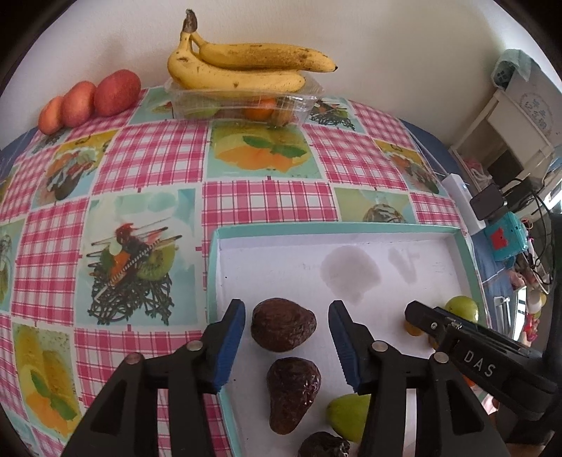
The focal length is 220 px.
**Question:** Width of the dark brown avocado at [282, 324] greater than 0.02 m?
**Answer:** Yes.

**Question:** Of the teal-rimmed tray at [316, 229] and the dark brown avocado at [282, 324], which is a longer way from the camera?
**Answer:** teal-rimmed tray

